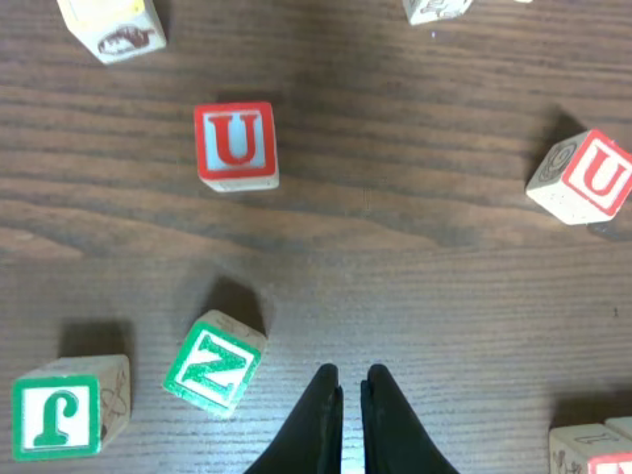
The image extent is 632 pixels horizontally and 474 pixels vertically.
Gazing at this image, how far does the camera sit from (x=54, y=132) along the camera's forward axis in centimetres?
19.7

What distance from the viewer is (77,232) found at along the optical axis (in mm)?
196

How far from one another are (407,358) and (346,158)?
99 mm

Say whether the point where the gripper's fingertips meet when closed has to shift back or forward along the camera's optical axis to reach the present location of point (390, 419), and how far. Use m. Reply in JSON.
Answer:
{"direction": "back", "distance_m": 0.028}

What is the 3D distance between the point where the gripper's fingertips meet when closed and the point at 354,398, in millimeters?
112

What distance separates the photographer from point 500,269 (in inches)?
8.00

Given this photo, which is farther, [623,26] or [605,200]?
[623,26]

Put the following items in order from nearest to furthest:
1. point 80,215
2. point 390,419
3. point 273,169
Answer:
point 390,419 < point 273,169 < point 80,215

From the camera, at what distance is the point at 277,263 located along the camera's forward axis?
0.199 m

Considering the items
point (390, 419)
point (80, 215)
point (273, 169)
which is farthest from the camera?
point (80, 215)

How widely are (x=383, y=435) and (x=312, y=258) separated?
0.455ft

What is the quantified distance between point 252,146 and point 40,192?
10.0 centimetres

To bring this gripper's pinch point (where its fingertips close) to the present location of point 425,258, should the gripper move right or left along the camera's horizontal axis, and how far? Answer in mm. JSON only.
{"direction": "right", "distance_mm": 46}

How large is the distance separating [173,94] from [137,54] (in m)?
0.023

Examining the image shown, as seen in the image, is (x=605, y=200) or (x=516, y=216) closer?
(x=605, y=200)

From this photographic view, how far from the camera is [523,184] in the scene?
0.205 metres

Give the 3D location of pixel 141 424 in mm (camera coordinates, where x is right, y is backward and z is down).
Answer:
(-77, -194, 83)

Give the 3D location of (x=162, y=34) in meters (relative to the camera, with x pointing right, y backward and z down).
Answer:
(-0.068, -0.196, -0.090)

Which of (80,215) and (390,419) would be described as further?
(80,215)

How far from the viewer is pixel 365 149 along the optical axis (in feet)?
0.664

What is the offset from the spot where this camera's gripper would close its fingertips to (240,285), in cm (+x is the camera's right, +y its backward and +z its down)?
(-4.0, -10.3, -1.2)

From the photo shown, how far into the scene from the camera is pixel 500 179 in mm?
205

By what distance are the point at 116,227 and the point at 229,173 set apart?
2.54 inches

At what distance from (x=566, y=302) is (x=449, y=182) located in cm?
8.5

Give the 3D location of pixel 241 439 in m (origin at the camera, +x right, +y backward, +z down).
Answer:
(-0.033, -0.196, 0.092)

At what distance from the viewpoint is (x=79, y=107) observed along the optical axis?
19.8cm

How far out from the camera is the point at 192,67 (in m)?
0.201
